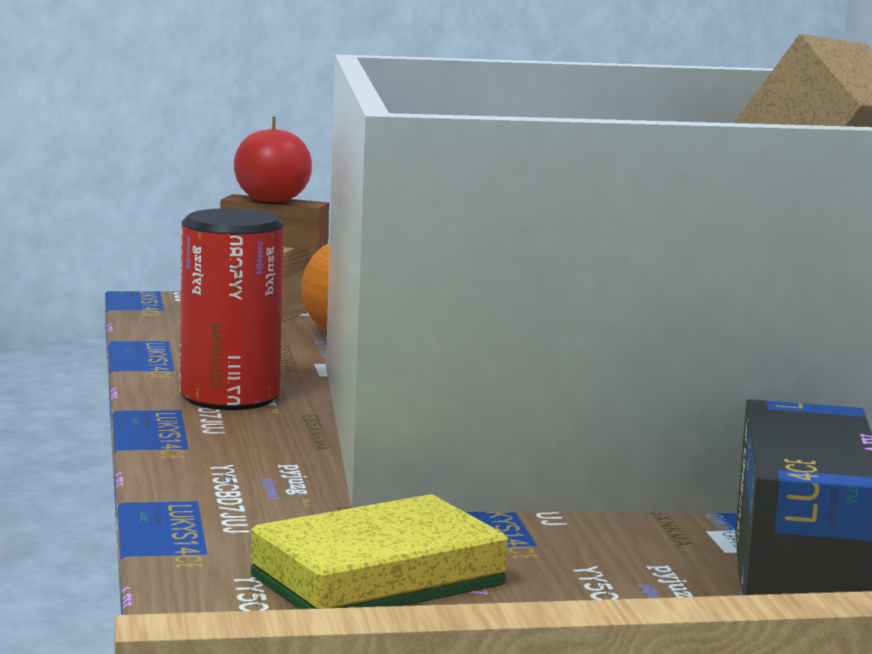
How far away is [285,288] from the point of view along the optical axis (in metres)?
1.444

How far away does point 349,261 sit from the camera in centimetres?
109.4

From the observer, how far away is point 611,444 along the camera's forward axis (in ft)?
3.435

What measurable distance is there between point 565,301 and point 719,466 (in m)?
0.132

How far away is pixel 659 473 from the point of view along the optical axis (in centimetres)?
105.4

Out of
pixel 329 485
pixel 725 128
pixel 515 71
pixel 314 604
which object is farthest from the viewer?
pixel 515 71

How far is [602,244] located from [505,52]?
11.118 ft

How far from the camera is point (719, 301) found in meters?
1.033

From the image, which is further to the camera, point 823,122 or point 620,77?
point 620,77

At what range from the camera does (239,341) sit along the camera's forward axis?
1.202 meters

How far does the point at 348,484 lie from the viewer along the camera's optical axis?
1071 mm

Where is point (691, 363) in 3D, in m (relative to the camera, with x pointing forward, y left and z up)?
(1.040, -0.141, -0.020)

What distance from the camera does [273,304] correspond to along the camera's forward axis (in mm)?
1212

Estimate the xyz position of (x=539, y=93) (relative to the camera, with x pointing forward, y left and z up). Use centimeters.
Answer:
(128.3, -7.1, 16.0)

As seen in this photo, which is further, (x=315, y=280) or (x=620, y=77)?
(x=315, y=280)

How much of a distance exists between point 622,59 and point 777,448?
369.6cm

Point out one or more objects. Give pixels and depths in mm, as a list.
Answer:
- sponge (378,555): 904 mm
- can (231,308): 1196 mm

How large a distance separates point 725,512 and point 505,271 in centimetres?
19.1
